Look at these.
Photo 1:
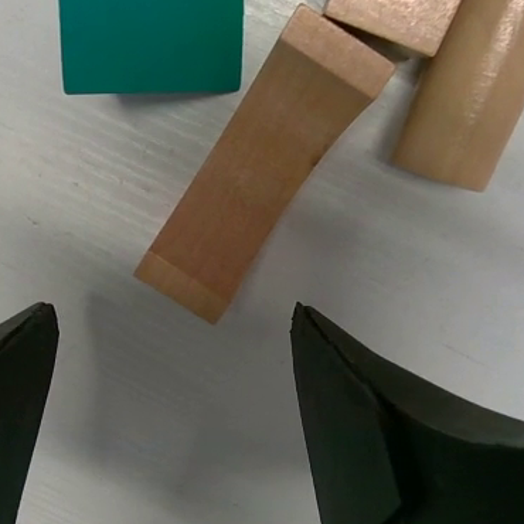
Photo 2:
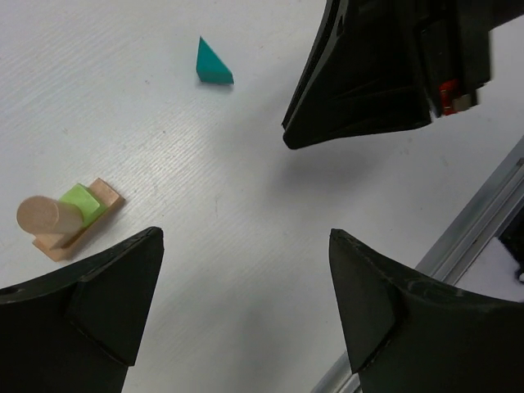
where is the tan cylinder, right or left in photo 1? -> right
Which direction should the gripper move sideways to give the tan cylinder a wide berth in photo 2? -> right
